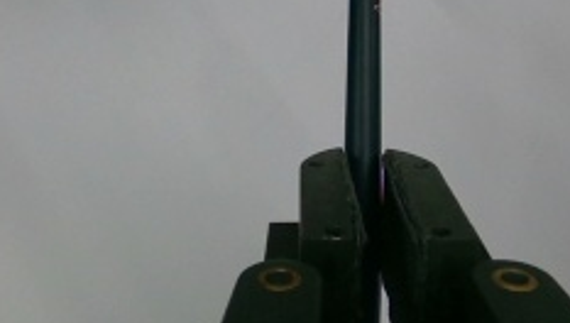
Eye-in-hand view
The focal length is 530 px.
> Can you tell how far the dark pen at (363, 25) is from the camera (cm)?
8.6 cm or so.
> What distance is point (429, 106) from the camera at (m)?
It's 0.220 m away.
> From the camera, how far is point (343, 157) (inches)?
3.5 in.
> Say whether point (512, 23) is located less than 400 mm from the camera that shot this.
yes
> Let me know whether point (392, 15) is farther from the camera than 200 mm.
yes
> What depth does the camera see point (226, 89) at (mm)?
That's 232 mm.
